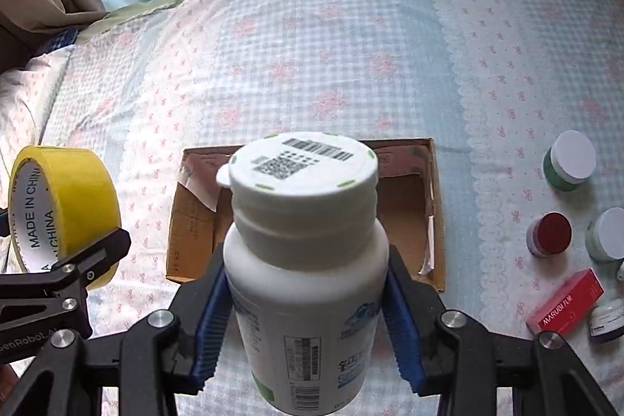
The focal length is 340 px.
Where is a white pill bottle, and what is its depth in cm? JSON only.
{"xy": [305, 247], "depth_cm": 8.0}
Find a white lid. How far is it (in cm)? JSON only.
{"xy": [571, 151], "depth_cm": 34.3}
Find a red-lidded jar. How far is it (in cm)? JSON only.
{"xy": [550, 234], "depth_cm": 33.4}
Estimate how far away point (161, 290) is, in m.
0.476
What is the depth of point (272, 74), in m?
0.571
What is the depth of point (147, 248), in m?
0.510
